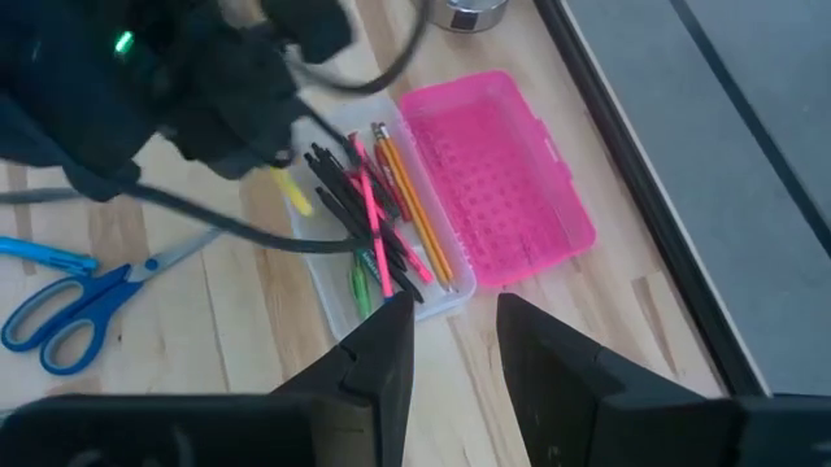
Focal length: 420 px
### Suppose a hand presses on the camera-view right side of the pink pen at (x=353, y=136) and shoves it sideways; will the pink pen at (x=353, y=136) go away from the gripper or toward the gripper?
Away from the gripper.

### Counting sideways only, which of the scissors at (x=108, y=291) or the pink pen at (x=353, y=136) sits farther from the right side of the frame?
The scissors.

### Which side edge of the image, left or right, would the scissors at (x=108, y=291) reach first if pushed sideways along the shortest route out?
Left.

